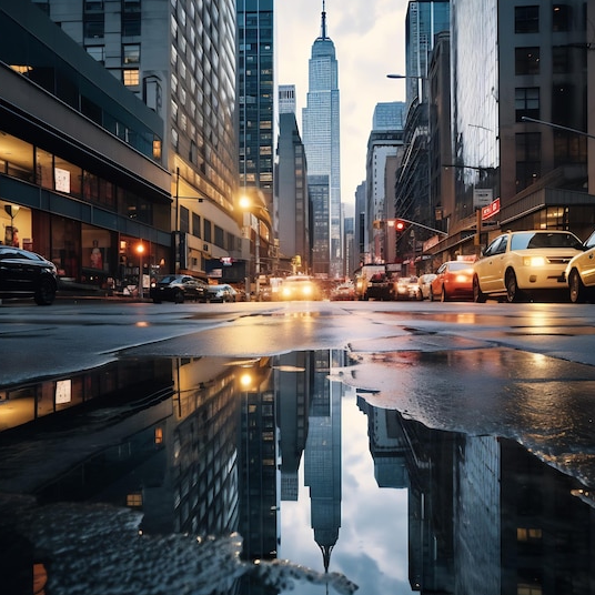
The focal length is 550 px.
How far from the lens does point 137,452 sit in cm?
158

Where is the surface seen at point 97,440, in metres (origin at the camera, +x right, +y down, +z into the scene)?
(-0.62, 0.45, 1.72)

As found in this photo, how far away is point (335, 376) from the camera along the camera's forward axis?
3141mm

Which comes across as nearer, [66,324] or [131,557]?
[131,557]

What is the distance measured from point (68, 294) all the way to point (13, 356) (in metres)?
26.3

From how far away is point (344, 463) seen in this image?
1.61 metres

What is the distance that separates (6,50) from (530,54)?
39396mm

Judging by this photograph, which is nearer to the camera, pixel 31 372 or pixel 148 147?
pixel 31 372

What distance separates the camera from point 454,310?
1239 cm

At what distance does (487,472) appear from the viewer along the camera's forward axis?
1365 mm

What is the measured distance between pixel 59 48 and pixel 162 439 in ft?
112

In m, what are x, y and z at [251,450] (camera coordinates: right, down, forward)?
(-0.14, 0.46, 1.66)

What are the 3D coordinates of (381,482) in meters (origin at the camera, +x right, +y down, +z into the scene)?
(0.22, 0.49, 1.43)

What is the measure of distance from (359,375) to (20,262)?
16.5 metres

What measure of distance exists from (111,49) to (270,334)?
161 ft

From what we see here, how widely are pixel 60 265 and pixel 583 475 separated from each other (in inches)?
1260

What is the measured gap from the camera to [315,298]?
52.6 m

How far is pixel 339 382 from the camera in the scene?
116 inches

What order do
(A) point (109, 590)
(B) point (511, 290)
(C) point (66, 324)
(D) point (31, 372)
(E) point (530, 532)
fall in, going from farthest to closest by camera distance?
(B) point (511, 290), (C) point (66, 324), (D) point (31, 372), (E) point (530, 532), (A) point (109, 590)

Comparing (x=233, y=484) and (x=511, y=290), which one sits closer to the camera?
(x=233, y=484)

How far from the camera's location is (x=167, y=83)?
47.8 m

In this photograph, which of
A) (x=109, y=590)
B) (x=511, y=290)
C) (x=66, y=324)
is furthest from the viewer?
(x=511, y=290)

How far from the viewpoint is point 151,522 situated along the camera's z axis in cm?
108
